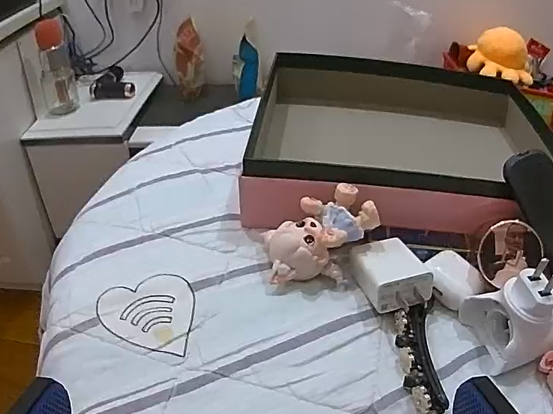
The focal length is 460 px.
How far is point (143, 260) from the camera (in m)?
0.323
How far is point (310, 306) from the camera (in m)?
0.293
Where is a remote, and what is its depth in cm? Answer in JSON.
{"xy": [545, 205], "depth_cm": 28.0}
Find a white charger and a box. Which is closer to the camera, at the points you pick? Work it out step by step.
White charger: pixel (387, 270), depth: about 28.7 cm
Box: pixel (425, 141), depth: about 45.0 cm
Depths: 28.7 < 45.0
Closer to the camera: white charger
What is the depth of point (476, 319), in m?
0.276
